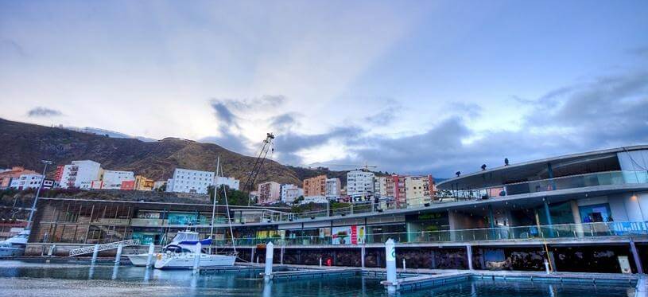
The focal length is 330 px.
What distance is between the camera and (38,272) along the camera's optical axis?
2856 centimetres

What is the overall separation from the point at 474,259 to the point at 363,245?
1089cm

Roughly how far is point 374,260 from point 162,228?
46.4m

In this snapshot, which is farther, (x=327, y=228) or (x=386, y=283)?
(x=327, y=228)

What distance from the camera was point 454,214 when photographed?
97.9 feet

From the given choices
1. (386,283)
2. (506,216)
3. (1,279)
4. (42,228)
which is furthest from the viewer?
(42,228)

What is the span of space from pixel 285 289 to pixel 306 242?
60.6ft

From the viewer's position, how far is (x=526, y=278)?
21000 millimetres

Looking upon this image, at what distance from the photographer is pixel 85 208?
201 feet

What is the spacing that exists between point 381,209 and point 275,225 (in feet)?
67.8

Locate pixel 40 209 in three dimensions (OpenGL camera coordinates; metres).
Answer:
(-49.40, -10.71, -59.78)

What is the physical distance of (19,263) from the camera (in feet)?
134

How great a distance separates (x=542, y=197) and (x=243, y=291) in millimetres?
21139

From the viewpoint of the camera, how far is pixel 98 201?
2377 inches

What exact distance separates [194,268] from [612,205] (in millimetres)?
34459

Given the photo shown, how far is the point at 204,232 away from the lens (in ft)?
206

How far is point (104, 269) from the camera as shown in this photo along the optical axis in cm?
3463

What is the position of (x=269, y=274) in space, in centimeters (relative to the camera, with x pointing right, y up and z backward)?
(-422, -978, -2605)

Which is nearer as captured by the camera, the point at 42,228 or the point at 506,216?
the point at 506,216

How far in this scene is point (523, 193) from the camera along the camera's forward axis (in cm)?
2352

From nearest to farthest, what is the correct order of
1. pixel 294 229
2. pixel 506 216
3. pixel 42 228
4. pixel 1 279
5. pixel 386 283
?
pixel 386 283, pixel 1 279, pixel 506 216, pixel 294 229, pixel 42 228

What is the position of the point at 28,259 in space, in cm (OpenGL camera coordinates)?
(-4386, -1642, -5092)

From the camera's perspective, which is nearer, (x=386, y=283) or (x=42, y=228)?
(x=386, y=283)
